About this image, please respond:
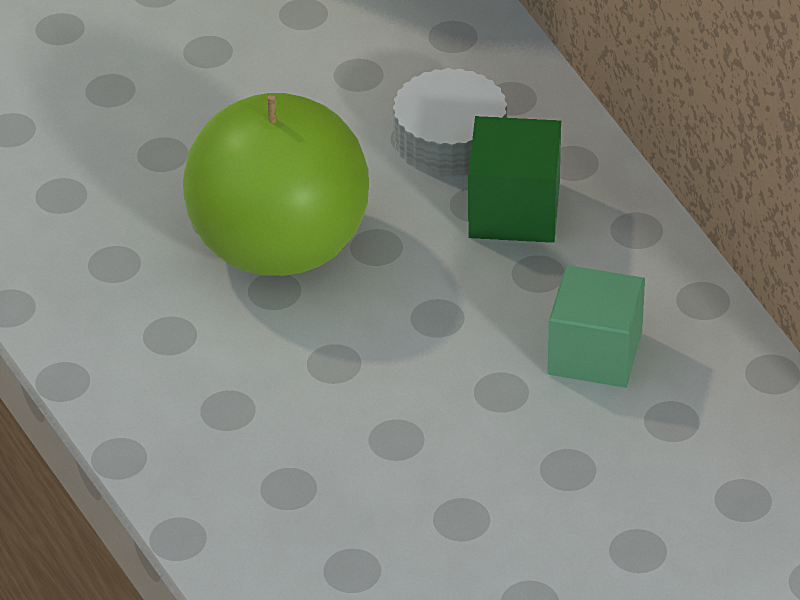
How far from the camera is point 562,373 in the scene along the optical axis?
1.071 metres

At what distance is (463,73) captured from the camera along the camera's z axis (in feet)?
3.792

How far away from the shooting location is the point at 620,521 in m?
1.029

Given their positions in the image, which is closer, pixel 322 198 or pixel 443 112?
pixel 322 198

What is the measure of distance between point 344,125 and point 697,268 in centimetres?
12.8

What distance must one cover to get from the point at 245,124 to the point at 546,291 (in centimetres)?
11.5

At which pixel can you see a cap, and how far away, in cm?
(443, 118), 113.9 cm

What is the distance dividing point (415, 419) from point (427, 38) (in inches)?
7.35

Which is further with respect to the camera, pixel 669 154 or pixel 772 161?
pixel 669 154

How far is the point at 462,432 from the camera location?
1056 mm

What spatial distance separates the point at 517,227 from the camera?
3.653 ft

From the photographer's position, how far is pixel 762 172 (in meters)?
1.060

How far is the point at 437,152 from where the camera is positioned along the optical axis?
113.4cm

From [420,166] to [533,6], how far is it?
9.0 cm

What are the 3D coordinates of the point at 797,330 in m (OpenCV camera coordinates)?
(0.129, 0.010, 1.075)

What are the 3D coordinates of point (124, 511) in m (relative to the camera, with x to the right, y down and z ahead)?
(-0.086, 0.066, 1.035)

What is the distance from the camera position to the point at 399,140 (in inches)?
45.02
